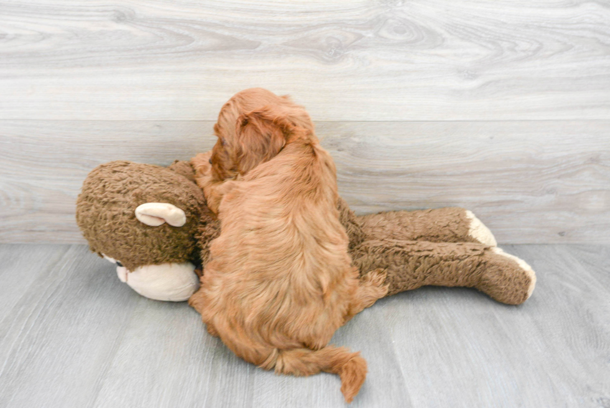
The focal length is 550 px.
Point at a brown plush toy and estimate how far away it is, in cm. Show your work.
Pixel: (185, 230)
Edge pixels: (76, 214), (534, 273)
Apparent size = √((534 − 76)² + (273 − 214)²) = 462 px
Actual size ≈ 56.6 cm
Depth = focal length × actual size / apparent size = 550 × 56.6 / 462 = 67.4 cm
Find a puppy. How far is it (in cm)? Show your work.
Pixel: (278, 243)
Edge pixels: (248, 91), (305, 375)
Apparent size = √((305 − 248)² + (375 − 91)²) = 290 px
Actual size ≈ 30.7 cm
Depth = focal length × actual size / apparent size = 550 × 30.7 / 290 = 58.2 cm
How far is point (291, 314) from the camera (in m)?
0.568
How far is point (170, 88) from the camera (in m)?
0.710
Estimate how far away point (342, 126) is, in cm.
73.6
